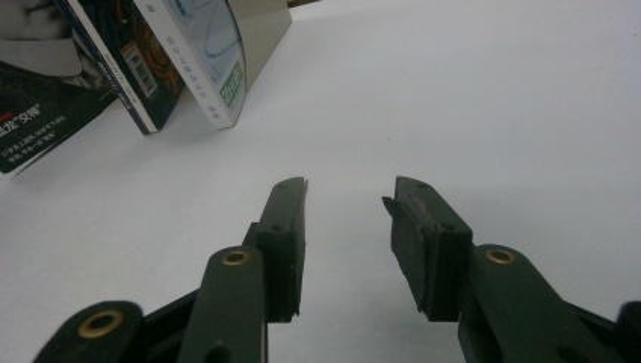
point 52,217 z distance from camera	23.4 cm
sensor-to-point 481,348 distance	6.2 cm
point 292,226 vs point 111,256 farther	point 111,256
